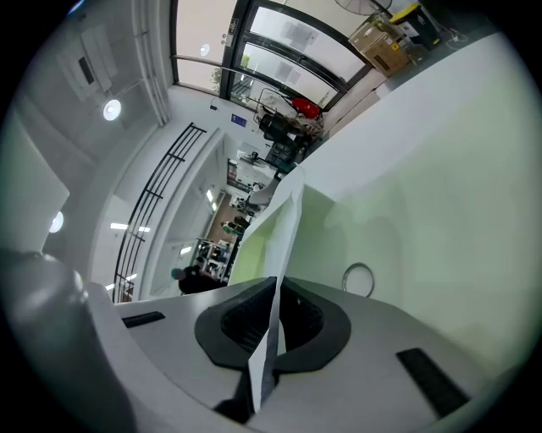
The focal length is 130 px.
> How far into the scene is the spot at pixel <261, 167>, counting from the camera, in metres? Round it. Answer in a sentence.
In this image, the depth of the spot at pixel <261, 167> is roughly 4.14 metres.
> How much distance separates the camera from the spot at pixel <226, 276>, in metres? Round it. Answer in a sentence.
The spot at pixel <226, 276> sits 1.48 metres from the camera.
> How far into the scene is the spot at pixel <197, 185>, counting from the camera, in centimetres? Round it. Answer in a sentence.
The camera sees the spot at pixel <197, 185> at a depth of 398 centimetres.
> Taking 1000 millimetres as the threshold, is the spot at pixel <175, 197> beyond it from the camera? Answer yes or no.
Yes.
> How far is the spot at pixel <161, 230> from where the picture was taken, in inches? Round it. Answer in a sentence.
The estimated depth of the spot at pixel <161, 230> from the camera is 102 inches.
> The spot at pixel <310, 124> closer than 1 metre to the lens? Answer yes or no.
No.
